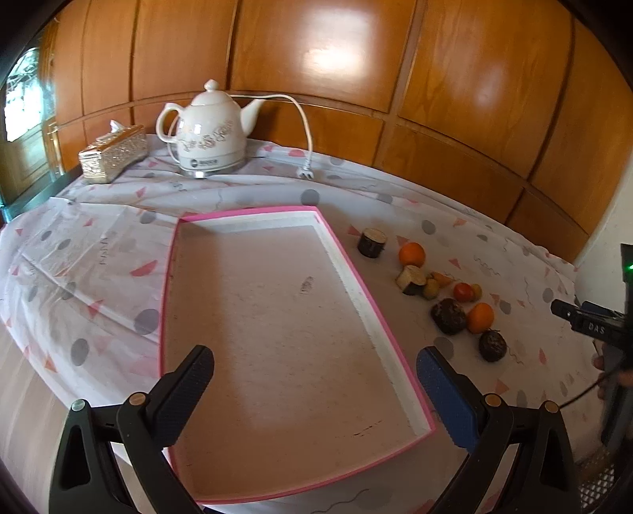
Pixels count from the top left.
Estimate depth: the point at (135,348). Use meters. Approximately 0.174 m.
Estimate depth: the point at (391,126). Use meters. Approximately 0.437 m.
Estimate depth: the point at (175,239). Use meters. Approximately 0.247 m.
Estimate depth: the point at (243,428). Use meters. Approximately 0.152 m.
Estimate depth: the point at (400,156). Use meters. Approximately 0.473 m.
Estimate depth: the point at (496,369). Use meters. Approximately 0.224 m.
